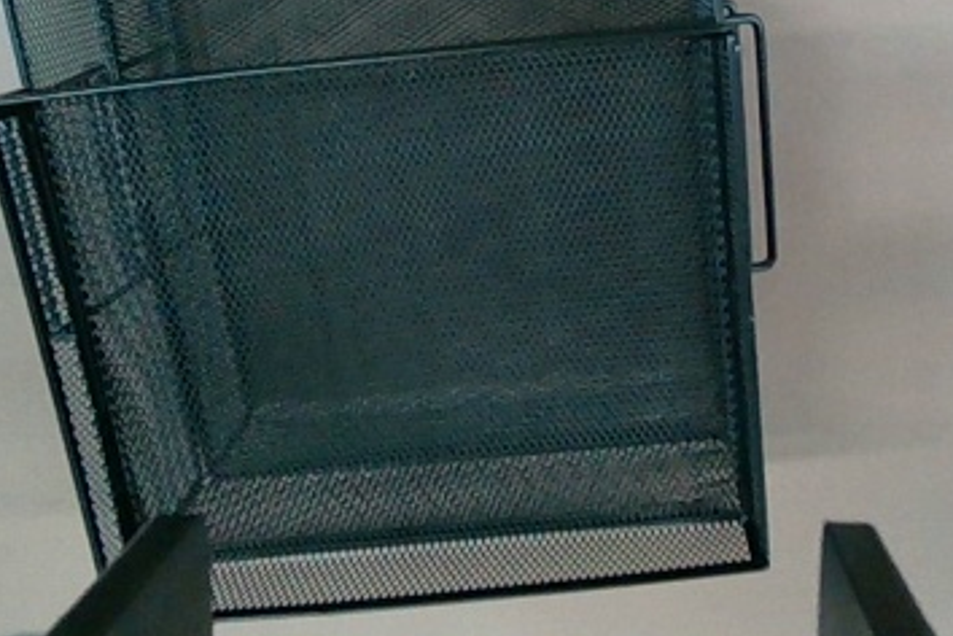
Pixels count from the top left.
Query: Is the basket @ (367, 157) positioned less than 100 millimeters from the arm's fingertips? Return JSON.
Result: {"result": false}
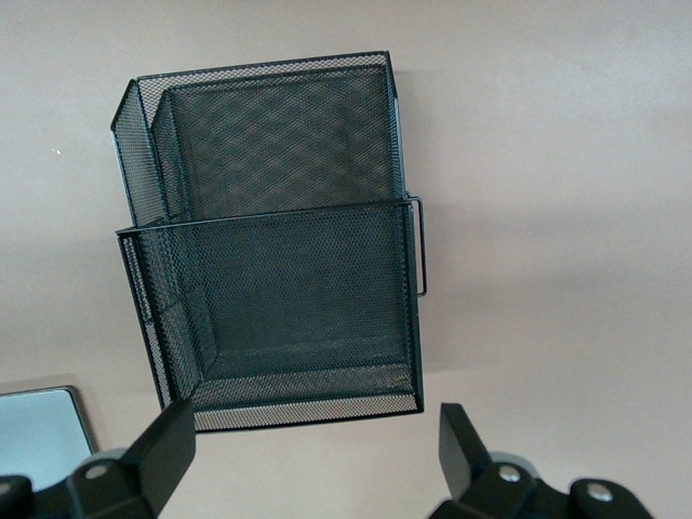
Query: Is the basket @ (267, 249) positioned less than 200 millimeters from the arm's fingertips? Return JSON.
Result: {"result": false}
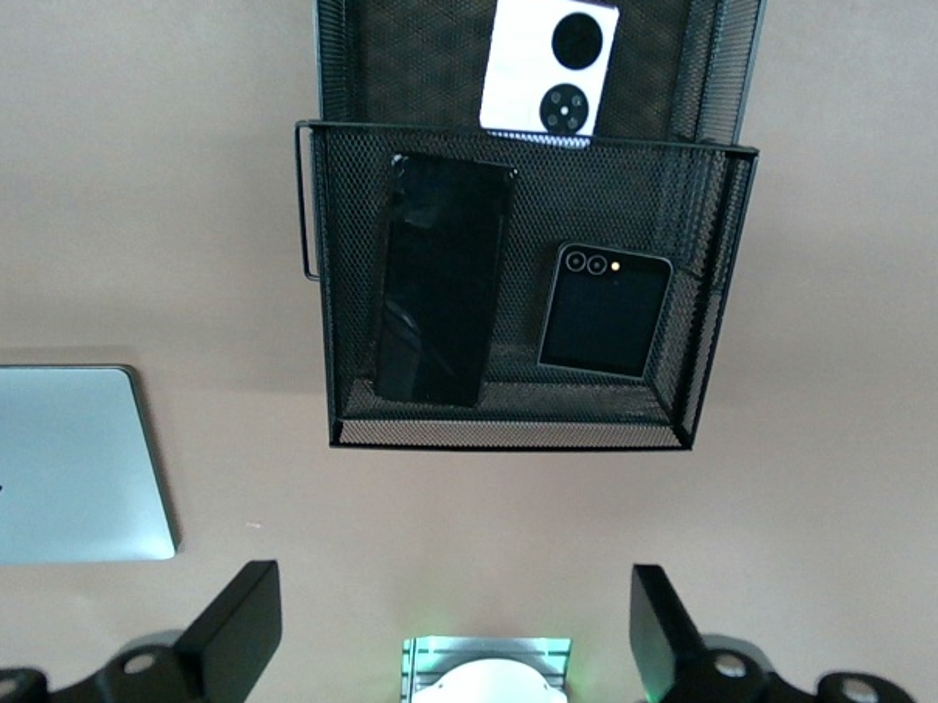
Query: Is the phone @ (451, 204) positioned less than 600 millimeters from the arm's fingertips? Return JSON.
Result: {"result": true}
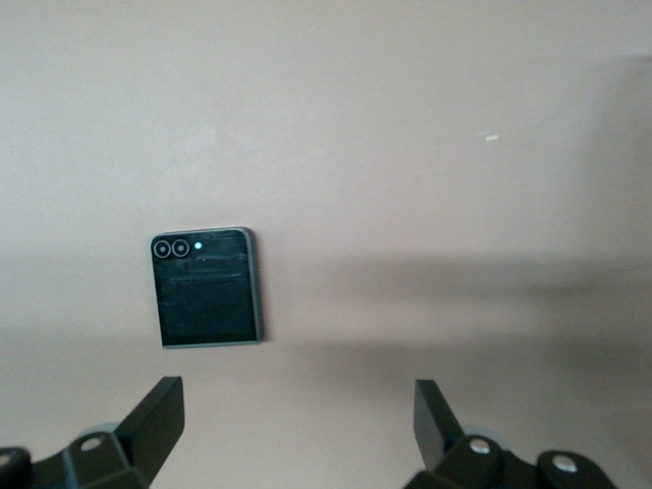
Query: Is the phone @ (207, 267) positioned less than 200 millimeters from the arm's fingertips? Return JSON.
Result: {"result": true}
